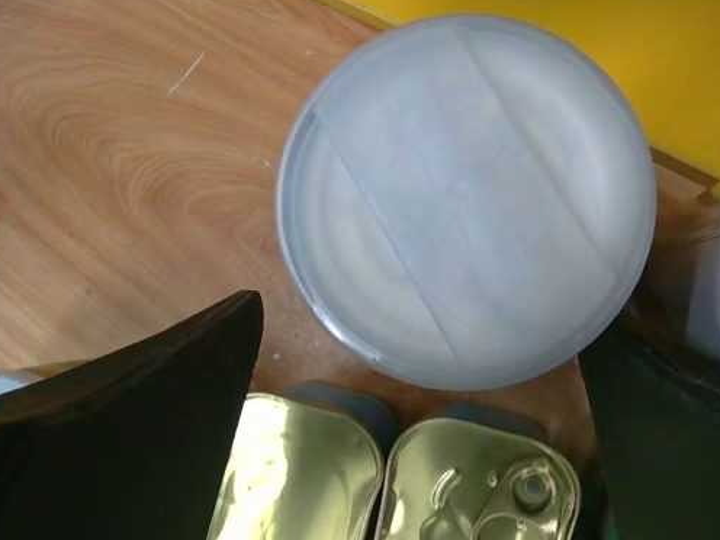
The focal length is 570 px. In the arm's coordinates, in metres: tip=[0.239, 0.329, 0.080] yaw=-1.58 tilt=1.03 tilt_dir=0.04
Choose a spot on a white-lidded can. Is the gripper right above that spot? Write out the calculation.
White-lidded can: pixel (468, 195)
Spot straight below the gripper: (417, 308)
Offset right in the picture ~ 0.016 m
Offset up in the picture ~ 0.016 m
Picture right, in the arm's axes = (cos(yaw), sin(yaw)) = (cos(-1.58), sin(-1.58)) = (-0.009, -1.000)
Picture up, in the arm's axes = (-sin(yaw), cos(yaw)) = (1.000, -0.009)
Move = offset right * picture right + offset up * picture up = 0.016 * (-0.009, -1.000) + 0.016 * (1.000, -0.009) = (0.016, -0.016) m
New position = tip + move = (0.239, 0.329) + (0.016, -0.016) = (0.255, 0.313) m
Length of the move = sqrt(0.016**2 + (-0.016)**2) = 0.023 m
Lined up (within 0.02 m)? 0.023 >= 0.02, so no
